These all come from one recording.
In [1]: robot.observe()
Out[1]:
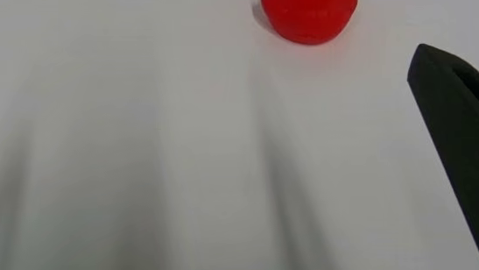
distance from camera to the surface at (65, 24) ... 0.290 m
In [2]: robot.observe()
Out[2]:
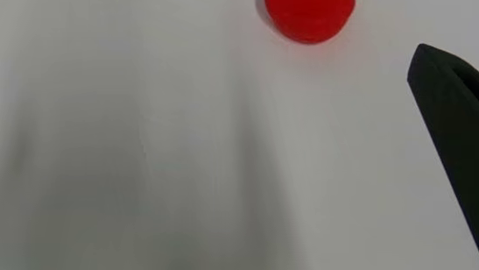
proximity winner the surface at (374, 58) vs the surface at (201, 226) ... the surface at (201, 226)
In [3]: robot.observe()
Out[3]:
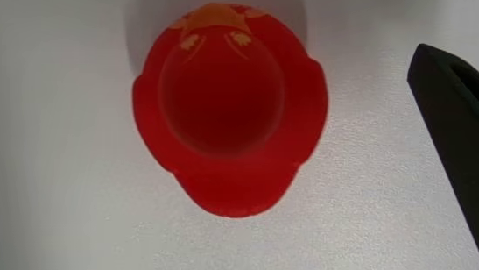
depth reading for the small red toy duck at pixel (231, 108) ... 0.115 m
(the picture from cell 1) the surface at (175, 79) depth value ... 0.263 m
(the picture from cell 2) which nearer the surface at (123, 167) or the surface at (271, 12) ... the surface at (123, 167)
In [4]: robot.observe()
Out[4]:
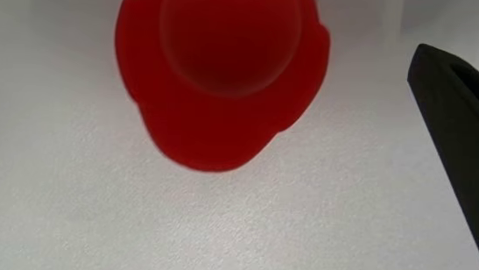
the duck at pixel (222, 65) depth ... 0.104 m
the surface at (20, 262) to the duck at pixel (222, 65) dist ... 0.092 m
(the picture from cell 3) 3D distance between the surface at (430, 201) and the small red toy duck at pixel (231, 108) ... 0.073 m
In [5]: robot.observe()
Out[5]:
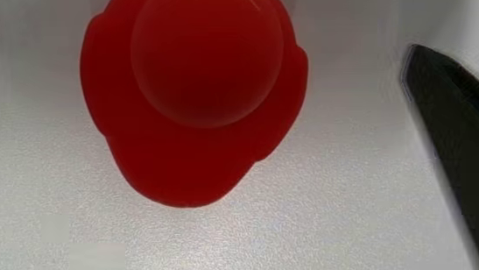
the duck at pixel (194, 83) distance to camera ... 0.095 m
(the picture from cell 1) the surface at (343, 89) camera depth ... 0.262 m
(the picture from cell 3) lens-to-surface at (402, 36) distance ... 0.146 m
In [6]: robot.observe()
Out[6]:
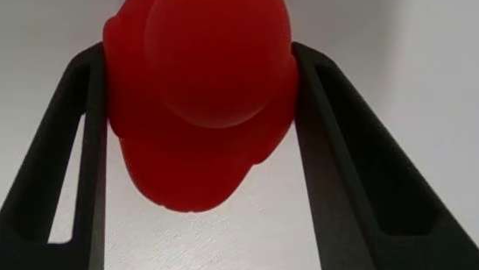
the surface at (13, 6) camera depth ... 0.129 m
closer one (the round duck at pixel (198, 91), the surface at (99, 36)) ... the round duck at pixel (198, 91)
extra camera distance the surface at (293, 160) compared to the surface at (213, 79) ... 0.052 m
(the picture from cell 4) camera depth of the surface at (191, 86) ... 0.107 m
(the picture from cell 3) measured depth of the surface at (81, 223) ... 0.166 m
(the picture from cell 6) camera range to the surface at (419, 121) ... 0.152 m
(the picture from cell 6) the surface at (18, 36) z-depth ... 0.131 m
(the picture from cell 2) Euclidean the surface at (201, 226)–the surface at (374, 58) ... 0.127 m
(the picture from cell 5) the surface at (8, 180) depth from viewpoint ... 0.132 m
